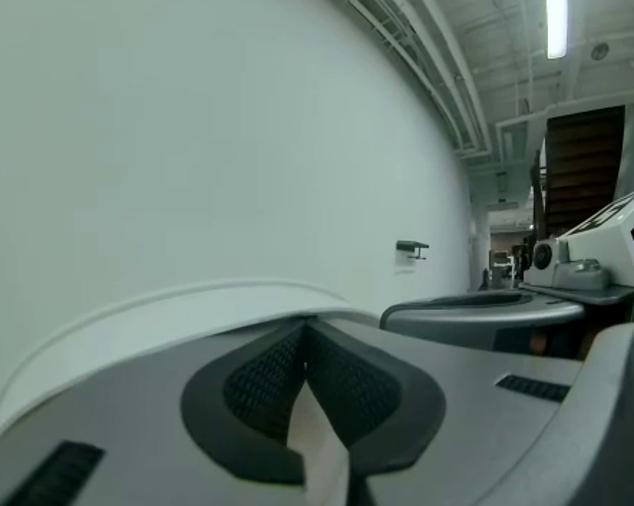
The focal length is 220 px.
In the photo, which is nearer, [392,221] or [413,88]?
[392,221]

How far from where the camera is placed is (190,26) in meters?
0.342

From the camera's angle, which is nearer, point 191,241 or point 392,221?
point 191,241

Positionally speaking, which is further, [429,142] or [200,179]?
[429,142]

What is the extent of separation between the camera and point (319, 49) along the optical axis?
2.318 feet

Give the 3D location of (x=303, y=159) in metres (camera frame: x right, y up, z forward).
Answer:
(-0.044, 0.312, 0.680)

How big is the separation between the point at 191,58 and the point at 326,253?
0.746 metres

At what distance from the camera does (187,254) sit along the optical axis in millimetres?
450

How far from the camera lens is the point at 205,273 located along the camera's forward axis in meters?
0.485

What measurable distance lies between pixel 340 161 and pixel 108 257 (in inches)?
31.93

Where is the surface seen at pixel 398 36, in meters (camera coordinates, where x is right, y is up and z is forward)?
(0.674, 1.608, 1.105)

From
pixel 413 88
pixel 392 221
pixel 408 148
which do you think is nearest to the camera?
pixel 392 221

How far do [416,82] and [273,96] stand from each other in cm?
190.1

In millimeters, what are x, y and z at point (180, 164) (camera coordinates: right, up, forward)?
(-317, 196, 414)

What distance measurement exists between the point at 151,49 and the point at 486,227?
5625 millimetres

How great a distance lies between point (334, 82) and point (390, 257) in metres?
0.913

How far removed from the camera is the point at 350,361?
0.085 meters

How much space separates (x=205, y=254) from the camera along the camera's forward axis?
1.579 feet

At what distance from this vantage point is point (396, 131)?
1211mm

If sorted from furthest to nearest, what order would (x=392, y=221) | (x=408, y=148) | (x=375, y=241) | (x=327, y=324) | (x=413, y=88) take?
(x=413, y=88) > (x=408, y=148) > (x=392, y=221) > (x=375, y=241) > (x=327, y=324)

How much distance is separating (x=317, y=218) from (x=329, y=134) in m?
0.351

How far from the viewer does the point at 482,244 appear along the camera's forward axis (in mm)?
3956

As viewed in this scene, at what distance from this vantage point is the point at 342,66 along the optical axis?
823 millimetres
